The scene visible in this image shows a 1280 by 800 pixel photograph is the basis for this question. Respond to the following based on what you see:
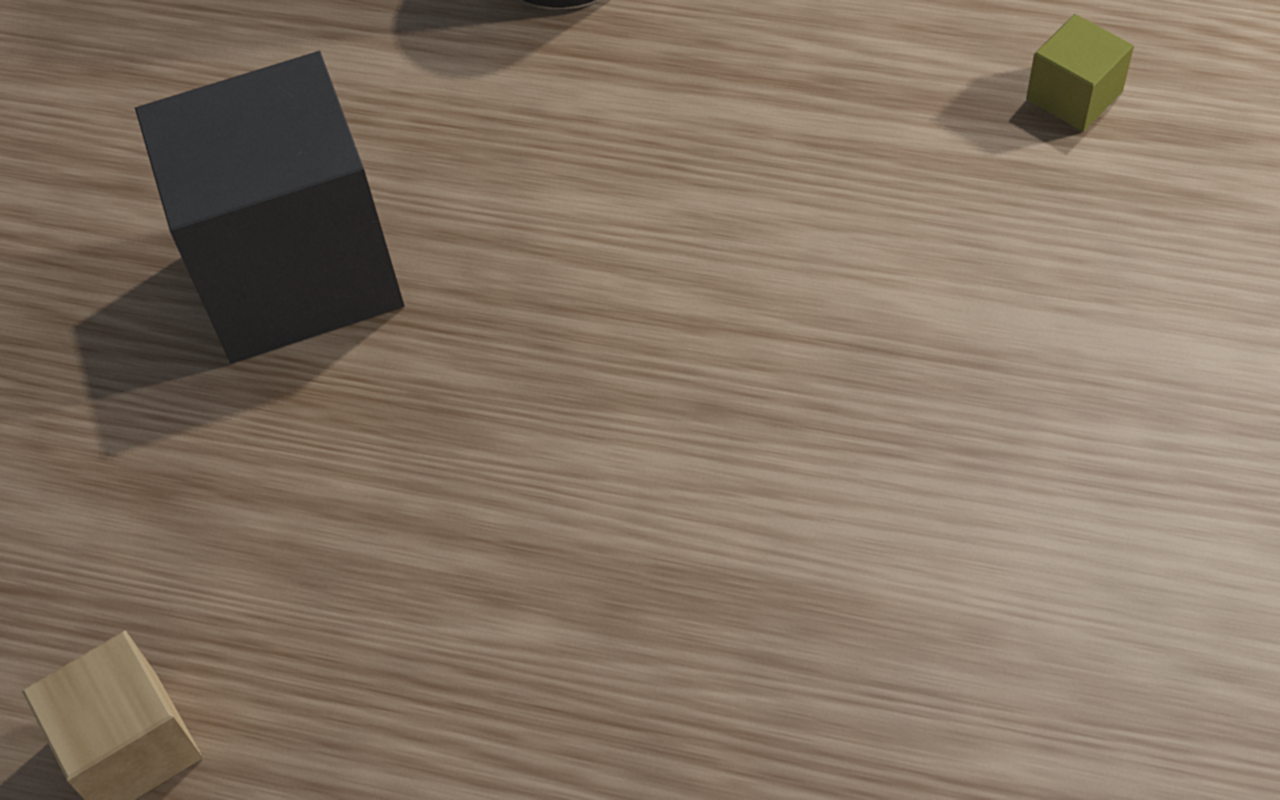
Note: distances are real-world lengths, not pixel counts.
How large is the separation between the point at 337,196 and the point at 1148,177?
0.367m

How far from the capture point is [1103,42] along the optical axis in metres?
0.822

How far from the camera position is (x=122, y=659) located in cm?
67.3

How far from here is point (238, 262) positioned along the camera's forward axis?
0.743 meters

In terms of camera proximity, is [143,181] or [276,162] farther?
[143,181]

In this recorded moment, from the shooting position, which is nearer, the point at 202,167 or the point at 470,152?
the point at 202,167

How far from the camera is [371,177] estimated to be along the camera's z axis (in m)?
0.848

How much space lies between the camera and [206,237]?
2.376 feet

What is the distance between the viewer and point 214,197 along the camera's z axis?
0.721m

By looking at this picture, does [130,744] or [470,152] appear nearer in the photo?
[130,744]

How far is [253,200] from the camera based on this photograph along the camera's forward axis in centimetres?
71.9

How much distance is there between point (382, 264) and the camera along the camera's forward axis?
0.776m

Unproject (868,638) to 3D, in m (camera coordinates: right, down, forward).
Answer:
(0.090, 0.094, 0.705)

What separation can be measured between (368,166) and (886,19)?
0.263 metres

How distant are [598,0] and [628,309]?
7.38 inches

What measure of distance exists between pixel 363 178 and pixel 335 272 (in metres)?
0.057

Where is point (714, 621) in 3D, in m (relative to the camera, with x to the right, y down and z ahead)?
(0.030, 0.088, 0.713)
